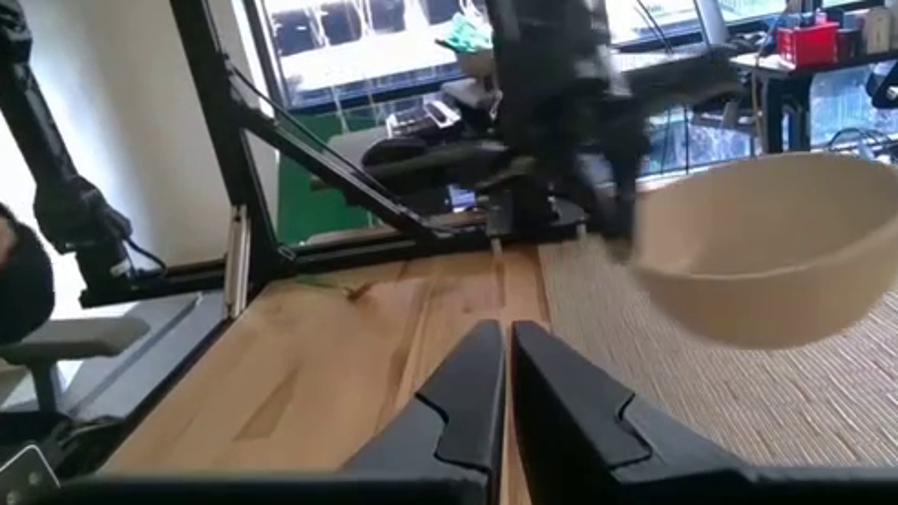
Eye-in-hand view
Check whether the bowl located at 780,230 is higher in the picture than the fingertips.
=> Yes.
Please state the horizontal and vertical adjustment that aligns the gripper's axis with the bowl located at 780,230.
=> Shift 0.189 m right and 0.064 m down.
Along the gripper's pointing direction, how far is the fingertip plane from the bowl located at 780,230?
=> 0.247 m more.
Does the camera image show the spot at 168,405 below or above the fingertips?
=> In the camera image, the spot at 168,405 is below the fingertips.
